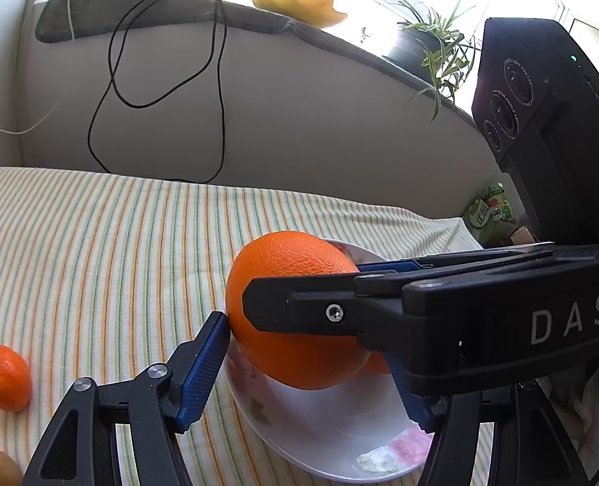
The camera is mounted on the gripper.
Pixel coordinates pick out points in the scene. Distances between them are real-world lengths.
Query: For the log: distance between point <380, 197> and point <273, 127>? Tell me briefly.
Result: Around 32.0 centimetres, point to point.
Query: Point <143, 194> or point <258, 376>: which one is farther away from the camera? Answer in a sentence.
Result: That's point <143, 194>.
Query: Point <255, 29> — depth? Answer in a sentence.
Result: I'd say 31.8 centimetres.
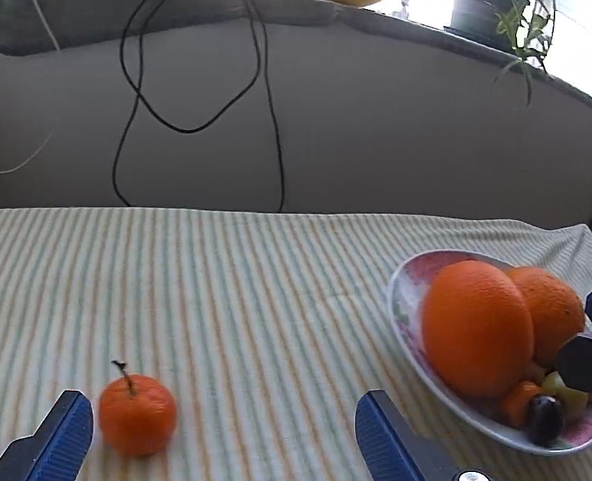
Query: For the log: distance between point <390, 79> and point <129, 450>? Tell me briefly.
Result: Around 54.1 centimetres, point to point.
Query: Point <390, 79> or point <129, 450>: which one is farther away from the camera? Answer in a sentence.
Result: That's point <390, 79>.
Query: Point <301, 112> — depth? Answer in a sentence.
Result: I'd say 54.6 centimetres.
